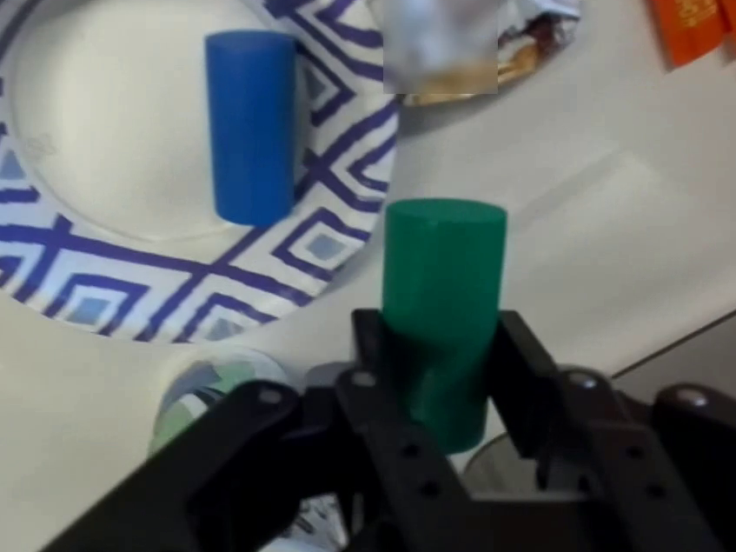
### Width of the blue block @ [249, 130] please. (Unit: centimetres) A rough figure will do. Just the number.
3

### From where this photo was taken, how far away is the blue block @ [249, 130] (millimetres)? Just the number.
209

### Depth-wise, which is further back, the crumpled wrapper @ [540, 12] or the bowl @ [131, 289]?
bowl

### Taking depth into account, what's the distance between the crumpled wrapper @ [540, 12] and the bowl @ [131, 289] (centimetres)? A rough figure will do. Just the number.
16

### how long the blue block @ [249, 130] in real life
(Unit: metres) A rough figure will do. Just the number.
0.06

